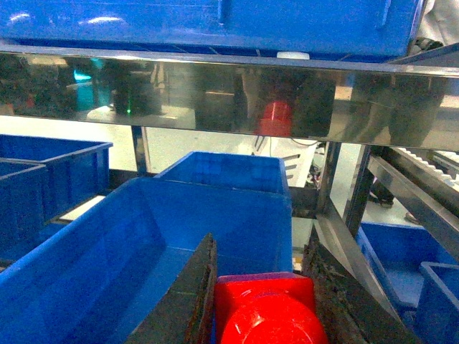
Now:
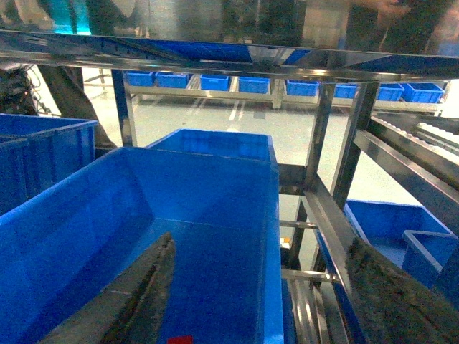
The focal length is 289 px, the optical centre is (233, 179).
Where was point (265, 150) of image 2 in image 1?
[277, 173]
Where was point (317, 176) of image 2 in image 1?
[329, 201]
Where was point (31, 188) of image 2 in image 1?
[48, 212]
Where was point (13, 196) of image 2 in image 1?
[31, 221]
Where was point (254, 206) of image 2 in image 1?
[267, 238]
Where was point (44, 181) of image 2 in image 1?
[60, 204]
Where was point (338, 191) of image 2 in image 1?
[351, 216]
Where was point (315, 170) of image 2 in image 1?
[328, 194]
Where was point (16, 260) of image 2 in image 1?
[34, 300]
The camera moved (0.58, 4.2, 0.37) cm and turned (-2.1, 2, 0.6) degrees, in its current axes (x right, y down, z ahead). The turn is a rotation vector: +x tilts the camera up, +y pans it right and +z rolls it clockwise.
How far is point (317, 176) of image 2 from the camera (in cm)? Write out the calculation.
Match in image 1: (329, 201)
Lens distortion: small
With the camera's turn undone = (329, 201) rotated by (2.1, -2, -0.6) degrees = (318, 189)
Parallax in y = 189 - 176 = 13 px
Pixels from centre = 189 - 179 = 10 px
Depth = (focal length * move down - pixels from centre * move ahead) / parallax = (289 * 4.2 - 10 * 0.37) / 13 = (1213.8 - 3.7) / 13 = 1210.1 / 13 = 93.1 cm
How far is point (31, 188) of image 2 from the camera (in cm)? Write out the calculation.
Match in image 1: (48, 212)
Lens distortion: small
With the camera's turn undone = (48, 212) rotated by (2.1, -2, -0.6) degrees = (34, 204)
Parallax in y = 204 - 188 = 16 px
Pixels from centre = 204 - 179 = 25 px
Depth = (focal length * move down - pixels from centre * move ahead) / parallax = (289 * 4.2 - 25 * 0.37) / 16 = (1213.8 - 9.25) / 16 = 1204.55 / 16 = 75.3 cm
